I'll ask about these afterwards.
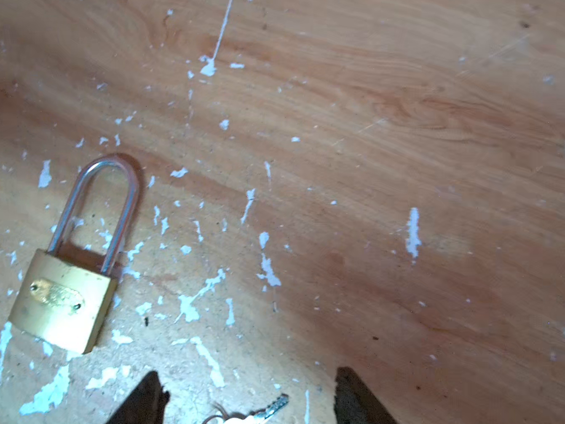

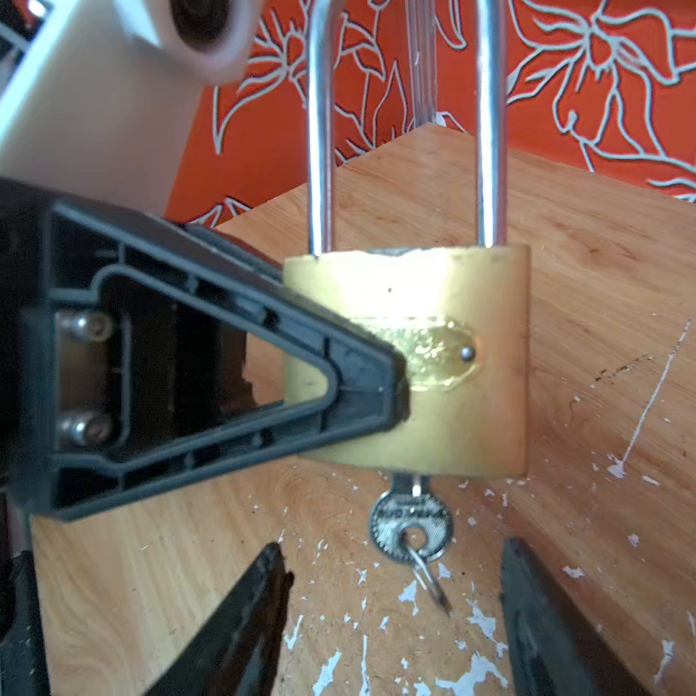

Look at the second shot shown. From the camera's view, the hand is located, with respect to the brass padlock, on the left.
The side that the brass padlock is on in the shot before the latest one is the left.
